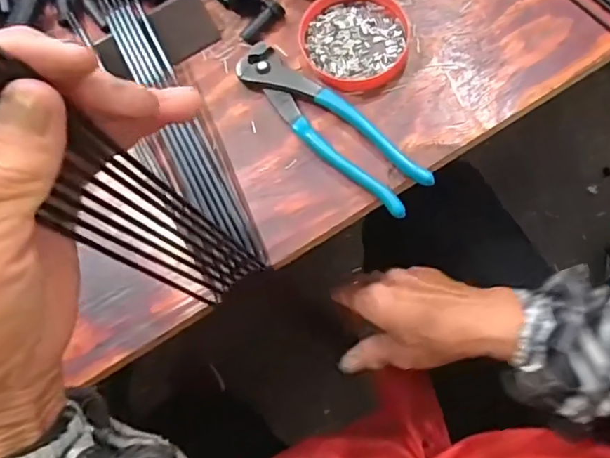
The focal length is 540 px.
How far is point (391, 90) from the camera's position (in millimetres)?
389

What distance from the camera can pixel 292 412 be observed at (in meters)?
1.164

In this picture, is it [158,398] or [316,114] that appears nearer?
[316,114]

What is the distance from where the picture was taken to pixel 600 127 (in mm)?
1061

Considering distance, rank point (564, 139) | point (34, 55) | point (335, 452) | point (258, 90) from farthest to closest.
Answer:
point (564, 139) → point (335, 452) → point (258, 90) → point (34, 55)

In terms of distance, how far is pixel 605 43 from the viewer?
0.368 meters

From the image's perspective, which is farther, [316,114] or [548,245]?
[548,245]

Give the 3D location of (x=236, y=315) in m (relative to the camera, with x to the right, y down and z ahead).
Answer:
(-0.126, 0.170, 1.173)

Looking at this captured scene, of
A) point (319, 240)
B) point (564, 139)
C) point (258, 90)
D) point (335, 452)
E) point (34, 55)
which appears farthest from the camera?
point (564, 139)

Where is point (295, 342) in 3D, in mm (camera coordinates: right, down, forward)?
(-10, 231, 1175)

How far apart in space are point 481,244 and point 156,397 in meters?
0.797

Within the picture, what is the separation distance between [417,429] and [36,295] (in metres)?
0.464

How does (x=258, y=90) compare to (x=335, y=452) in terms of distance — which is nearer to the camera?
(x=258, y=90)

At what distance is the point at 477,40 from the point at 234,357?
908 mm

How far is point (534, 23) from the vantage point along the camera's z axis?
38.2cm

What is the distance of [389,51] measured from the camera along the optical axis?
394 millimetres

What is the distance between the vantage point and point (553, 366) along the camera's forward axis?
327mm

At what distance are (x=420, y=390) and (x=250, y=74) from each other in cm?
37.2

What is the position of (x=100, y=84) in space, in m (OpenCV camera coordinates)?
(-0.066, -0.049, 0.199)

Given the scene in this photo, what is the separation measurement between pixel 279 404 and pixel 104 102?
40.90 inches

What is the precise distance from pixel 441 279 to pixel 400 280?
0.110 ft

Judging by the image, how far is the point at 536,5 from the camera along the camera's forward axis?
0.385 m

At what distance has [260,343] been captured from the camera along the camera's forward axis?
117.2 centimetres
